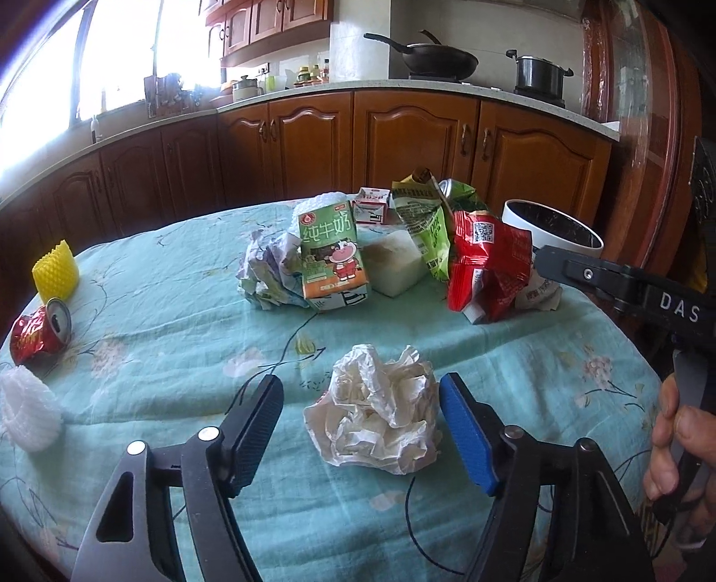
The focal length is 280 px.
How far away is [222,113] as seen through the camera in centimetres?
127.6

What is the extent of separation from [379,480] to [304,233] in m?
0.221

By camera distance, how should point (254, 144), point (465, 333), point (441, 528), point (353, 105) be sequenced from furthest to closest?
point (254, 144) → point (353, 105) → point (465, 333) → point (441, 528)

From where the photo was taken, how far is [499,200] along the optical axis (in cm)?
88.2

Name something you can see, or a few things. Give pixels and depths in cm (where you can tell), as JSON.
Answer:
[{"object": "white foam net", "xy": [27, 419]}, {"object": "crumpled white paper ball", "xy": [378, 410], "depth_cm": 13.6}, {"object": "green milk carton", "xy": [334, 258], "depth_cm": 24.8}, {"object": "crushed red can", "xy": [38, 329]}, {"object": "yellow foam net", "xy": [56, 269]}]

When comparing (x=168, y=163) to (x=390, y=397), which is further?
(x=168, y=163)

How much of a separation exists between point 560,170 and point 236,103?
1662 millimetres

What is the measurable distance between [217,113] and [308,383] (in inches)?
73.63

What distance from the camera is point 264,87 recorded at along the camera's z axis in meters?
1.505

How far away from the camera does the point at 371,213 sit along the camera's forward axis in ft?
1.384

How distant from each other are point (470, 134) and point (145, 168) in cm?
156.3

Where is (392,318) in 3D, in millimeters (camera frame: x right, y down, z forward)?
(30, 12, 259)

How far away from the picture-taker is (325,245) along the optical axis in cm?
25.4

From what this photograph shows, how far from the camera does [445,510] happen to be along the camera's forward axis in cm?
12.2

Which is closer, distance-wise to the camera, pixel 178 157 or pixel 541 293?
pixel 541 293

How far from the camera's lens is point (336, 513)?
0.412ft

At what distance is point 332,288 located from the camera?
0.238 metres

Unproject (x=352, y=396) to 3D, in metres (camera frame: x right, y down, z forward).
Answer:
(-0.004, 0.051, 0.150)
